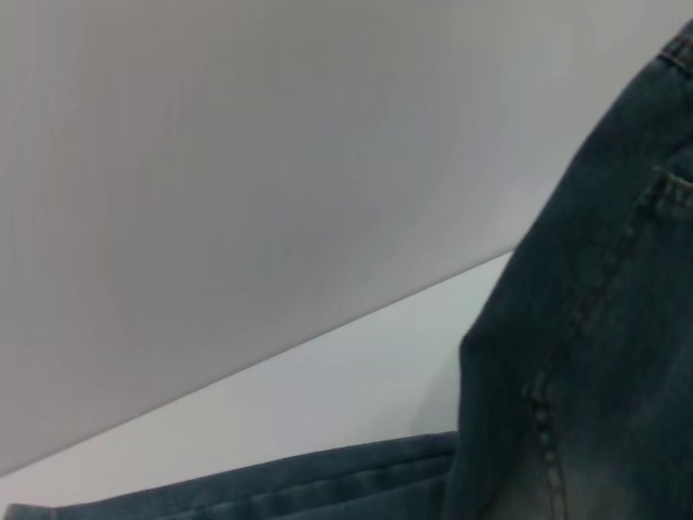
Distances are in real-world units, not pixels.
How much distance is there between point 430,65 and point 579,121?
15.9 cm

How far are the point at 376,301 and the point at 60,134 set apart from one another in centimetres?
21.7

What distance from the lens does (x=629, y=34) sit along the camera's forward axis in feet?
1.496

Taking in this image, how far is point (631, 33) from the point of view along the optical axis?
1.499ft

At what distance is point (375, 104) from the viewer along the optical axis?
347 millimetres

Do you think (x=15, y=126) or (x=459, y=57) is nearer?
(x=15, y=126)

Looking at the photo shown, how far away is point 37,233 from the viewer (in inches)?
10.99

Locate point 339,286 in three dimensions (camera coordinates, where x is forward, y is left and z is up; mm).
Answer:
(394, 0, -14)

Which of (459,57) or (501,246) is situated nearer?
(459,57)

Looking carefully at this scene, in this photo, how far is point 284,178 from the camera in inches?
13.24

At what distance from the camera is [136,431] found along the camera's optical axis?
32.6cm

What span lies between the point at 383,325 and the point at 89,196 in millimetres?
189

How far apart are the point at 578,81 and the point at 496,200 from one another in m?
0.095

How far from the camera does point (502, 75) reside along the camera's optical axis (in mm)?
397

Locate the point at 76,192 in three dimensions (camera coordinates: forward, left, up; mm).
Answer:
(281, 111, 30)

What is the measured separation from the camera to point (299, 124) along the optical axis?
0.325m

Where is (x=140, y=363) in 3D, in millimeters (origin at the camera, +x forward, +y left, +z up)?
(336, 101, -51)

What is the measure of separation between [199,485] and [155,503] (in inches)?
0.76

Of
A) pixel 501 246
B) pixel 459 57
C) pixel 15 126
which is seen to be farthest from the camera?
pixel 501 246

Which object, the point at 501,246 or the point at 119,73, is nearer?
the point at 119,73

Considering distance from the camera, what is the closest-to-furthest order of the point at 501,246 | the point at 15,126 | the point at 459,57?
the point at 15,126
the point at 459,57
the point at 501,246

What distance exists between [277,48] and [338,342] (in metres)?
0.170

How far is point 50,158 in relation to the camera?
0.885 feet
